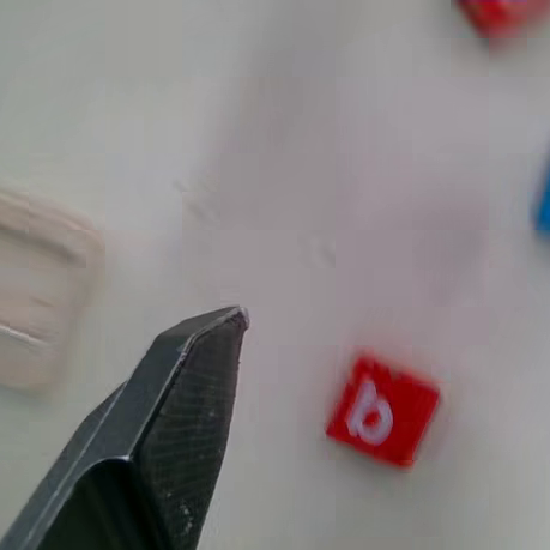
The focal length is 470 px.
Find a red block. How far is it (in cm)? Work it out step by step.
Location: (387, 406)
Opposite edges: (366, 453), (401, 371)
Apparent size = √((401 − 366)² + (453 − 371)²) = 89 px
Actual size ≈ 3.0 cm
Distance from the camera = focal length × actual size / apparent size = 470 × 3.0 / 89 = 15.8 cm
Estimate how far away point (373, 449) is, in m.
0.158
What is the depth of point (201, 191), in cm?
16.6
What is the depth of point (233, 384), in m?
0.095
